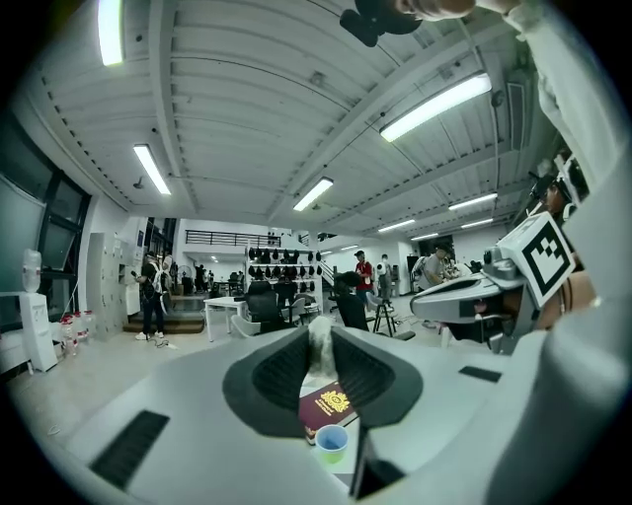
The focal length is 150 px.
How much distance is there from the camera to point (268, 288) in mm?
2342

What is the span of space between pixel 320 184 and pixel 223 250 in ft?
12.464

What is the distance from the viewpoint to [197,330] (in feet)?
7.505

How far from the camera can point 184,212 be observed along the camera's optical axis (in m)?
2.807

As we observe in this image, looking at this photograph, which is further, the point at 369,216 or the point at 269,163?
the point at 369,216

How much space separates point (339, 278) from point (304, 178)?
1.787 m

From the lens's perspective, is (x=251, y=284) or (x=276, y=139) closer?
(x=276, y=139)

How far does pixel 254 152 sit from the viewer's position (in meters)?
1.747

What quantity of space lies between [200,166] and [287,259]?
8.730 ft

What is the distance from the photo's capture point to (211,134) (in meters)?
1.298

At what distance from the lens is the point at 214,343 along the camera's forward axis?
2.005 meters

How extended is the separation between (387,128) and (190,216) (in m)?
4.230

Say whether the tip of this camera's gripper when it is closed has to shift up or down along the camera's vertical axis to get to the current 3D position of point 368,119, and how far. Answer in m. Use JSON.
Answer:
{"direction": "up", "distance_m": 1.587}

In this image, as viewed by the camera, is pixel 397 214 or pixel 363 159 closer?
pixel 363 159

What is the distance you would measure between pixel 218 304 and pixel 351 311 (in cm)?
213.8

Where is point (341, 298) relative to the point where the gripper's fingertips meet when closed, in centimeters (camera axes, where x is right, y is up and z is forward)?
(20.7, -32.2, 109.0)

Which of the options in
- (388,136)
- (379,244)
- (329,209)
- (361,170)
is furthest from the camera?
(379,244)

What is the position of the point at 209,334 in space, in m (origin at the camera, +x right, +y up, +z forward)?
(-1.827, -1.412, 2.061)

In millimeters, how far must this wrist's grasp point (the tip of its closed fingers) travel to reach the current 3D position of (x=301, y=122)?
2004

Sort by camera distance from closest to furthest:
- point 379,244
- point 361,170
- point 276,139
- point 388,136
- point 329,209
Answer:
1. point 388,136
2. point 276,139
3. point 361,170
4. point 329,209
5. point 379,244

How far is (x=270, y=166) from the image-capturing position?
6.824ft

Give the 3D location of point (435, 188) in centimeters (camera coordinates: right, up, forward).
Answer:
(266.8, 143.8, 260.1)

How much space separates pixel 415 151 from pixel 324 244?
3316 millimetres

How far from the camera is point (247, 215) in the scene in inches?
146.32

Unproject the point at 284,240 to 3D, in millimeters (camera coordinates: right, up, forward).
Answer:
(-932, 411, 4458)

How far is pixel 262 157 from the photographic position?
1868 mm

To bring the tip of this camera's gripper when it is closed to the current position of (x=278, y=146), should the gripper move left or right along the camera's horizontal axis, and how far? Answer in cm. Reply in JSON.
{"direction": "left", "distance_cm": 49.5}
